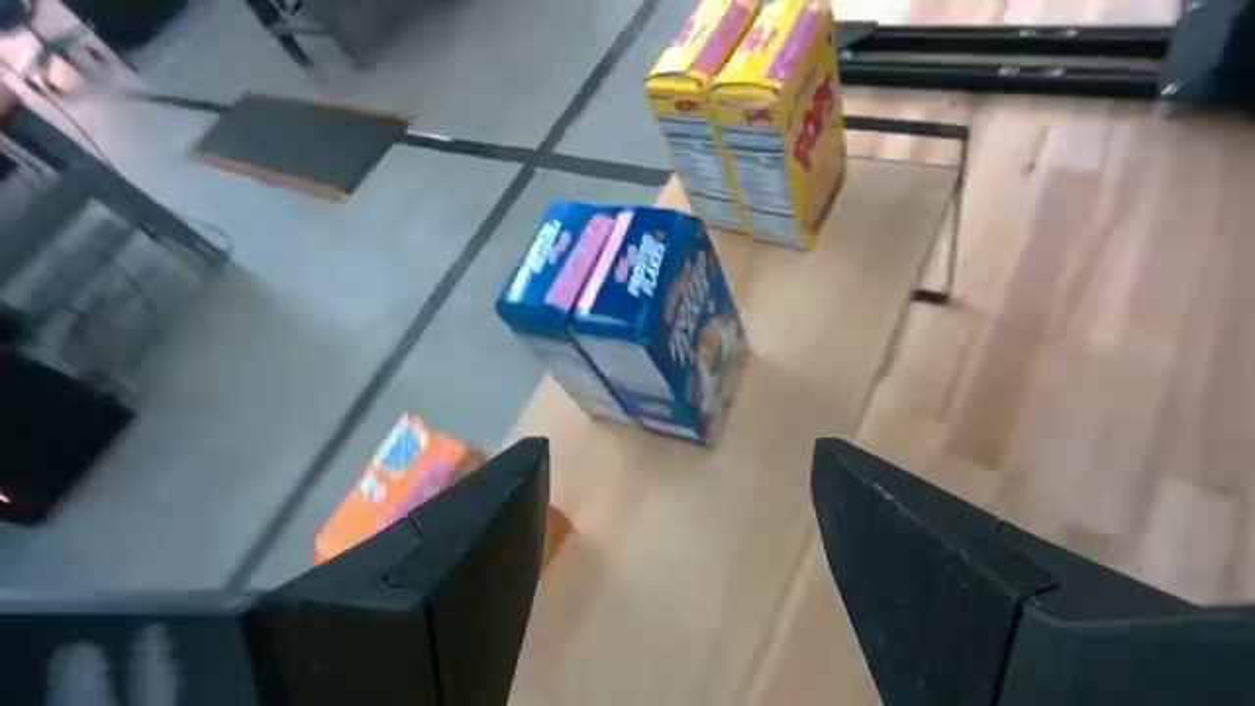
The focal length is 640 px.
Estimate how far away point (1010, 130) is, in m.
0.583
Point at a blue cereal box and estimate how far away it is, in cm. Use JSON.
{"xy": [542, 291], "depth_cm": 29.4}
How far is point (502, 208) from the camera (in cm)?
215.7
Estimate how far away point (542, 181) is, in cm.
216.1
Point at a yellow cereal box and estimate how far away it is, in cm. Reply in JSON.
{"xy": [691, 61], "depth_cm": 34.3}
